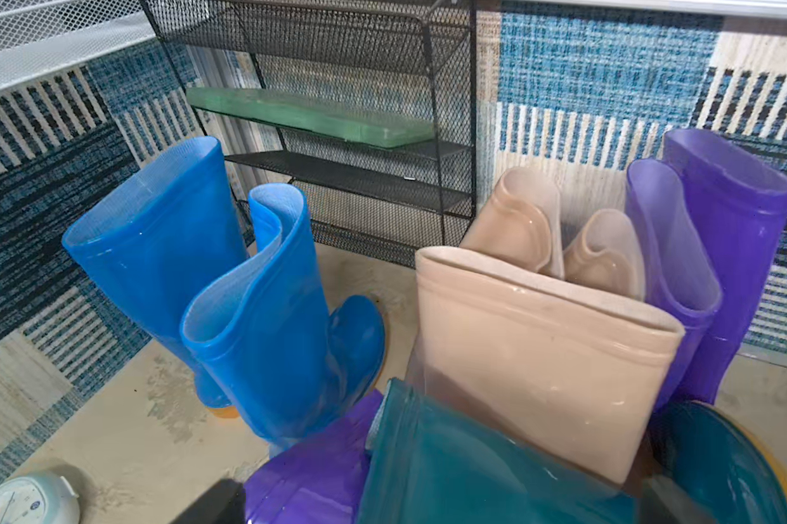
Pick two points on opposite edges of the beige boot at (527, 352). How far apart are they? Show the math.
Actual size ≈ 15.3 cm
Edges: (419, 309), (652, 402)
Size in pixels = sqrt((652 - 419)^2 + (402 - 309)^2) = 251 px
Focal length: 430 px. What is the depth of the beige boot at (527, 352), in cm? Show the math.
Distance from the camera = focal length * actual size / size in pixels = 430 * 15.3 / 251 = 26.2 cm
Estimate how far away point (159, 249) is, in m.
0.36
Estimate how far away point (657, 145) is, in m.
0.49
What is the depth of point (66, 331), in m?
0.54
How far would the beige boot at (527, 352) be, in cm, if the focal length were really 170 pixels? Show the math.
Distance from the camera = focal length * actual size / size in pixels = 170 * 15.3 / 251 = 10.4 cm
